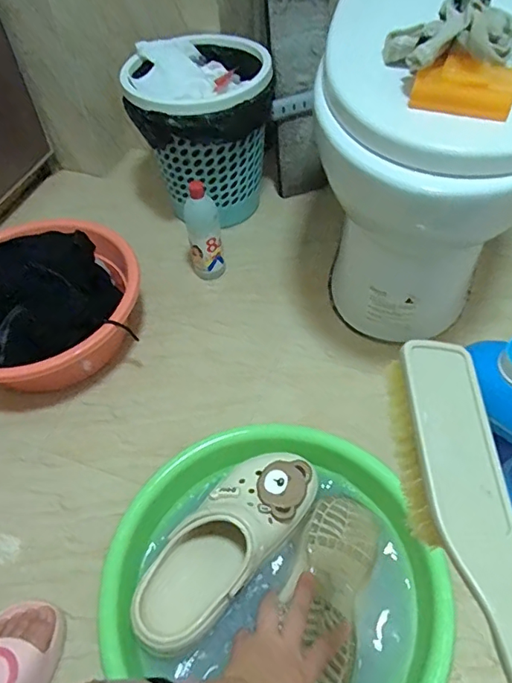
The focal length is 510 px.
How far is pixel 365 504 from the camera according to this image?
61.6 centimetres

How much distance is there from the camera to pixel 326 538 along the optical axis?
592 millimetres

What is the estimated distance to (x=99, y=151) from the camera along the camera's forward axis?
1.19 meters

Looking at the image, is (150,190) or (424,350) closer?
(424,350)

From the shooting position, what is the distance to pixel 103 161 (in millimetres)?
1202

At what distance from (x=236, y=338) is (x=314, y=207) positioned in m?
0.35

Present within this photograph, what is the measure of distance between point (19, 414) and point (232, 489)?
17.19 inches

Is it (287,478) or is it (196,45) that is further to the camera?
(196,45)

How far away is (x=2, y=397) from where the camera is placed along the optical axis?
33.24 inches

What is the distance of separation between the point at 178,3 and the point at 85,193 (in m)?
0.42

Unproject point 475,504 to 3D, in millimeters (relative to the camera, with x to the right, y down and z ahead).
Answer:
(92, 69, 212)

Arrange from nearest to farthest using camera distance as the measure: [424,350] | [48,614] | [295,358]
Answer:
[424,350] → [48,614] → [295,358]

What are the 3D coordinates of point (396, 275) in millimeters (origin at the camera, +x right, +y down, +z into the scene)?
(217, -102, 783)

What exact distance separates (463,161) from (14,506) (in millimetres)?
765

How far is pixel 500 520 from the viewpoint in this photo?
21.1cm

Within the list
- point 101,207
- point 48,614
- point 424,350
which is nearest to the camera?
point 424,350

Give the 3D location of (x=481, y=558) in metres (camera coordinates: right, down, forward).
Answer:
(0.089, 0.085, 0.199)

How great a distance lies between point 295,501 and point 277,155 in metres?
0.72

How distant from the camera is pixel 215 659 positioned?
52.8cm

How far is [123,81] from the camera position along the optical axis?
34.17 inches

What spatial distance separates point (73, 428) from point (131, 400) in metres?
0.10

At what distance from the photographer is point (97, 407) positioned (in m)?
0.84

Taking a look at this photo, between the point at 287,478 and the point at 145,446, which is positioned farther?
the point at 145,446
